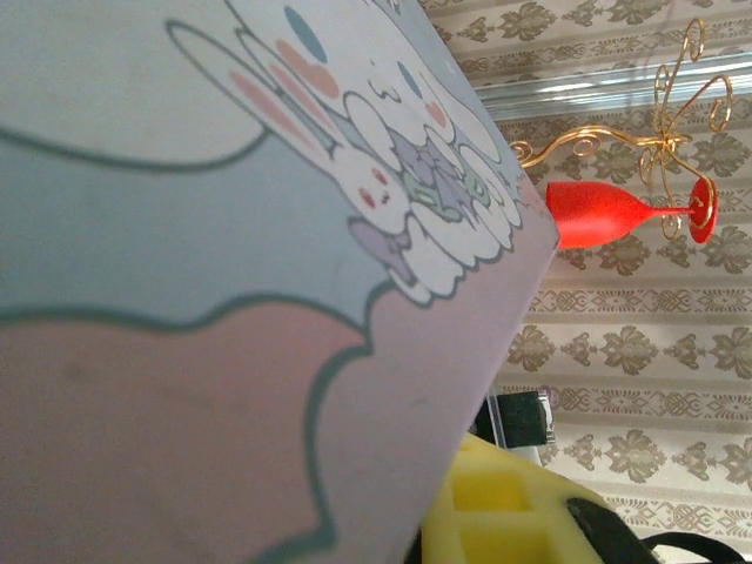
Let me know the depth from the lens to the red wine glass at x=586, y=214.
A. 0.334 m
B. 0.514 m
B. 0.514 m
